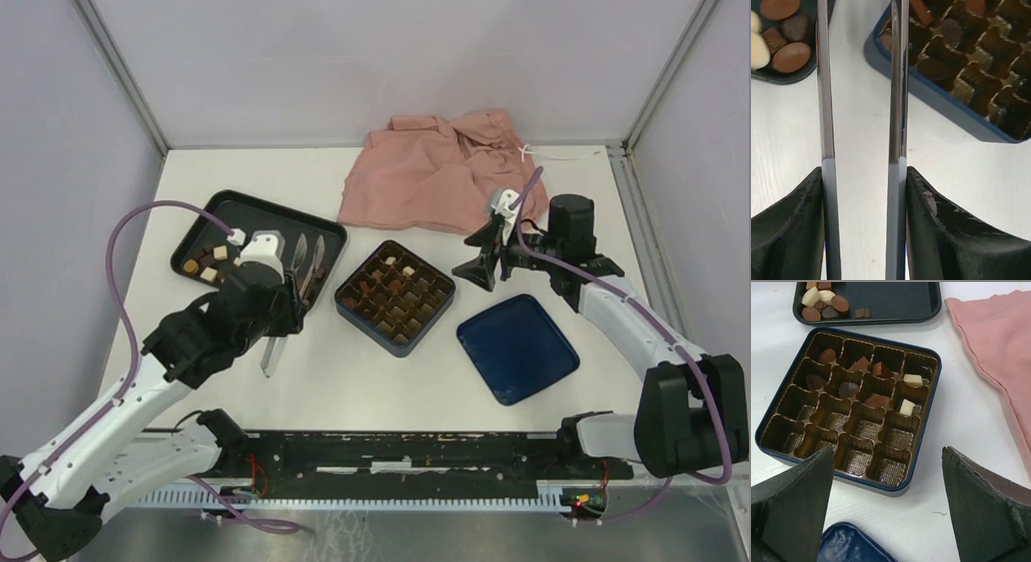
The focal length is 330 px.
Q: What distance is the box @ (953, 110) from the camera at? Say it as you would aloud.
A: thirty-two centimetres
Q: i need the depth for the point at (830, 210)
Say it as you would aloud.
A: thirteen centimetres
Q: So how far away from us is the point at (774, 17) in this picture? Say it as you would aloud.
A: thirty centimetres
